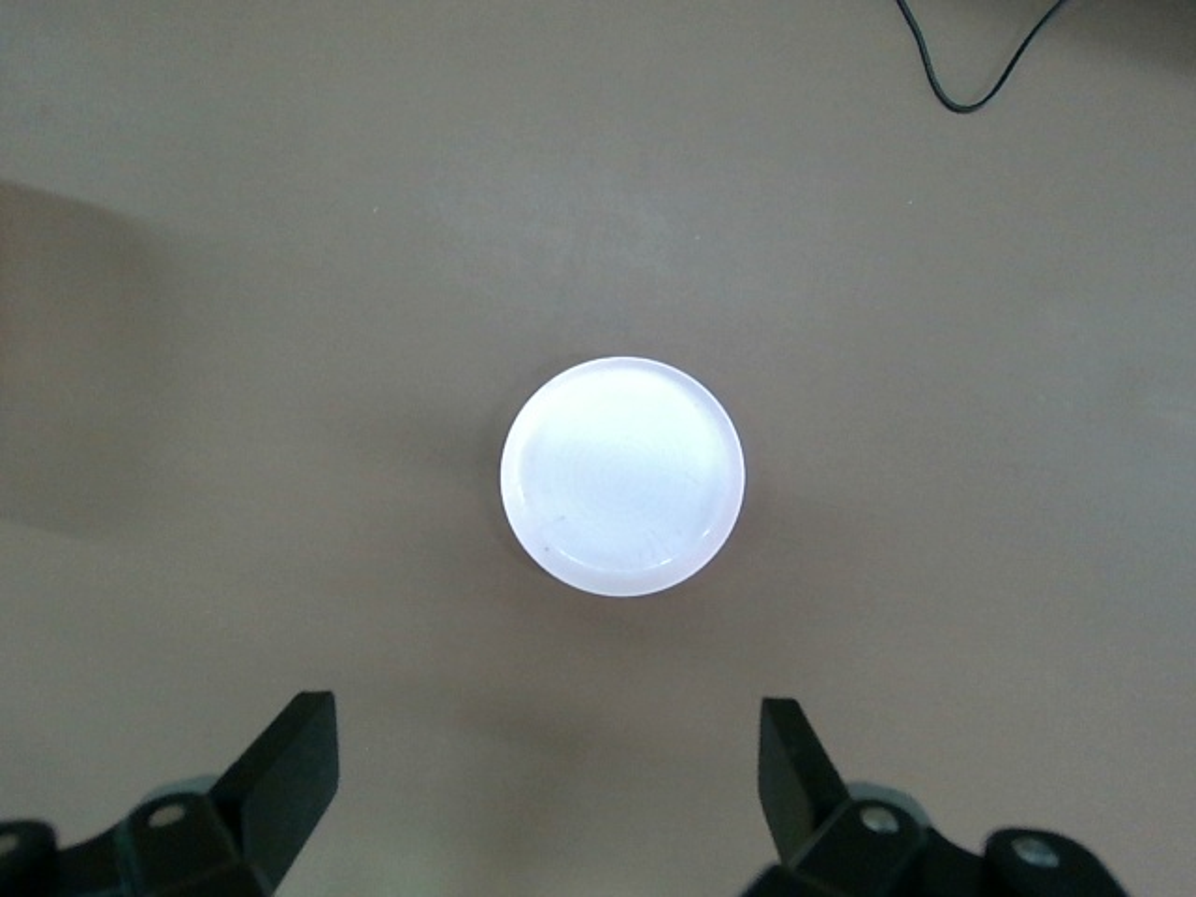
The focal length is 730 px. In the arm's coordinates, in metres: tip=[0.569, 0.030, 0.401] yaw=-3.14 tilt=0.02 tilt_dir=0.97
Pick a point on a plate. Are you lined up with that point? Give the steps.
Plate: at (621, 475)
Where the gripper would land: (588, 462)
Error right in the picture ≈ 0.025 m
Error up in the picture ≈ -0.011 m
Picture right, in the arm's axes = (cos(yaw), sin(yaw)) = (cos(-3.14), sin(-3.14)) = (-1.000, -0.002)
Picture up, in the arm's axes = (-sin(yaw), cos(yaw)) = (0.002, -1.000)
Move = error right · picture right + error up · picture up = 0.025 · (-1.000, -0.002) + (-0.011) · (0.002, -1.000) = (-0.025, 0.011) m
Goal = tip + move = (0.569, 0.030) + (-0.025, 0.011) = (0.544, 0.041) m
Distance to move = √((-0.025)² + 0.011²) = 0.027 m
Lined up (within 0.02 m)? 0.027 ≥ 0.02, so no
